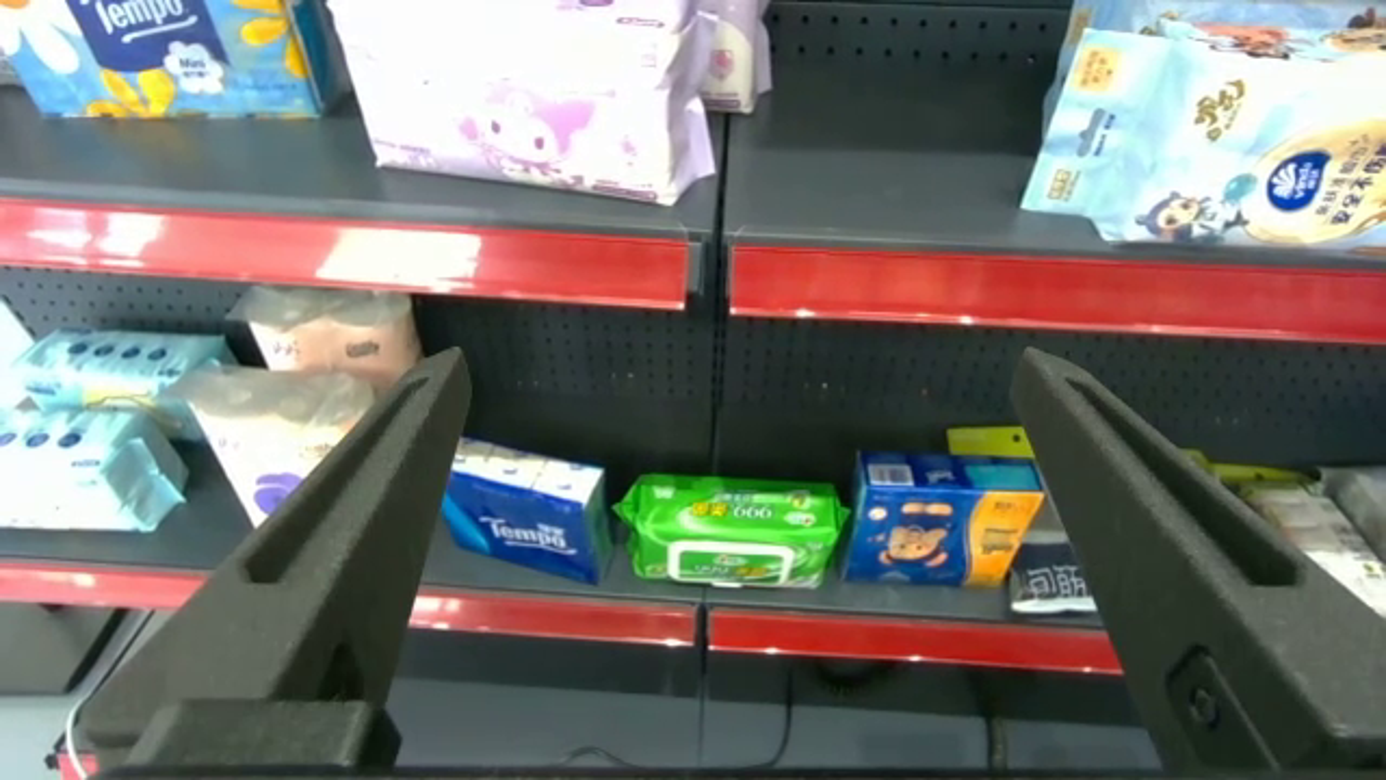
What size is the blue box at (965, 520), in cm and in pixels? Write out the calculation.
True size: about 15.7 cm
Opposite edges: (854, 515), (1029, 523)
Size in pixels = sqrt((1029 - 854)^2 + (523 - 515)^2) = 175 px
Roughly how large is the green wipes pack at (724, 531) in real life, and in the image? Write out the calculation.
True size: about 18.0 cm
Opposite edges: (632, 526), (837, 539)
Size in pixels = sqrt((837 - 632)^2 + (539 - 526)^2) = 205 px
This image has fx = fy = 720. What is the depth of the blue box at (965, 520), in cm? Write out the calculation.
Distance from the camera = focal length * true size / size in pixels = 720 * 15.7 / 175 = 64.6 cm
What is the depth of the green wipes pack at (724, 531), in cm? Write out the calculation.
Distance from the camera = focal length * true size / size in pixels = 720 * 18.0 / 205 = 63.2 cm
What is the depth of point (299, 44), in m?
0.476
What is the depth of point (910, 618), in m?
0.666
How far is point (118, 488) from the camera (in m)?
0.663
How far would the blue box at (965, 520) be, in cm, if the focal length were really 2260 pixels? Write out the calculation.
Distance from the camera = focal length * true size / size in pixels = 2260 * 15.7 / 175 = 202.8 cm
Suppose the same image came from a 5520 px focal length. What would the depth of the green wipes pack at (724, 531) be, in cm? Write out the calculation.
Distance from the camera = focal length * true size / size in pixels = 5520 * 18.0 / 205 = 484.7 cm
